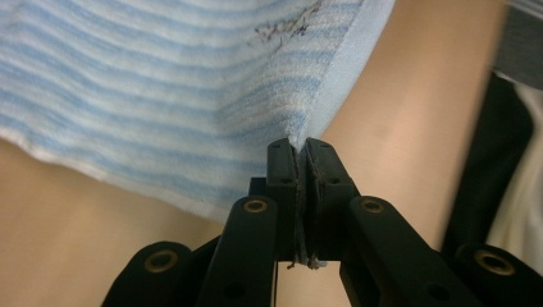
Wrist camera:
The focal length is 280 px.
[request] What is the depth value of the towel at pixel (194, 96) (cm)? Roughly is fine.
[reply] It's 24 cm away.
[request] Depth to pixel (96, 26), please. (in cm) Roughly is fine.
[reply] 25 cm.
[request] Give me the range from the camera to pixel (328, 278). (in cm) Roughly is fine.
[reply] 22 cm or so.
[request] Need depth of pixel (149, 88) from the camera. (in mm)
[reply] 246 mm or so.
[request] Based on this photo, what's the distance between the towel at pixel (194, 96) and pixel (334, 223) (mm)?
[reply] Roughly 197 mm in a straight line.
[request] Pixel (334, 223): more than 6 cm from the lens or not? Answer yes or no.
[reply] yes
